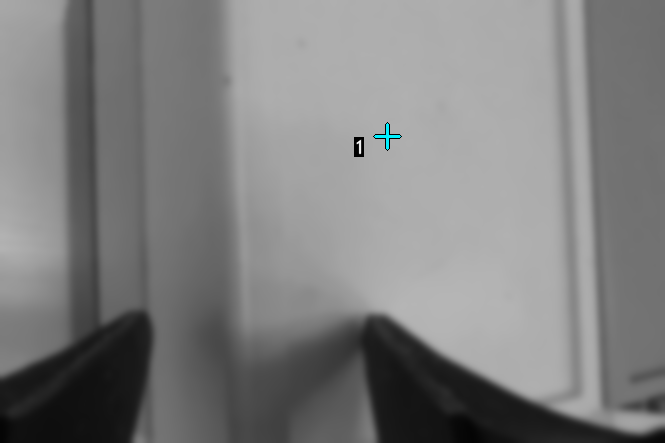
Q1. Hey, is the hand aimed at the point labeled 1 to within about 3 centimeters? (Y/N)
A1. N

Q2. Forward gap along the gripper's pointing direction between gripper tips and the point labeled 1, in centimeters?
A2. 4.7 centimeters

